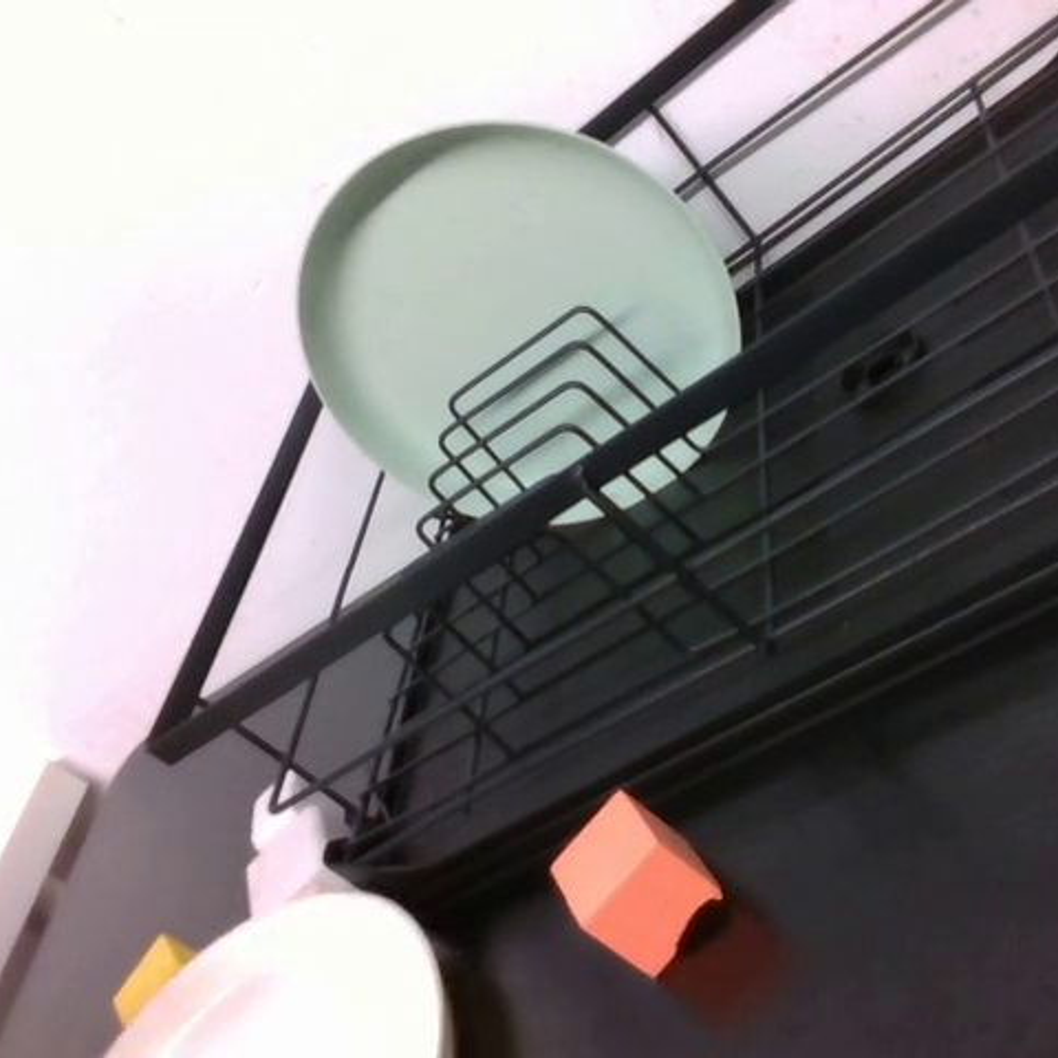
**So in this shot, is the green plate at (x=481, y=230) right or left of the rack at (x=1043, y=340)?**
Left.

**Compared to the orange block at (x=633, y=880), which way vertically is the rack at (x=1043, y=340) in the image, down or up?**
Up.

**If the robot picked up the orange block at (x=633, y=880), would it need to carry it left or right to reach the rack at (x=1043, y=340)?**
Right.

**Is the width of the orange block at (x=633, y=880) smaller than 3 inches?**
Yes.

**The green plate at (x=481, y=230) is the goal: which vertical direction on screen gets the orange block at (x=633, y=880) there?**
Up.

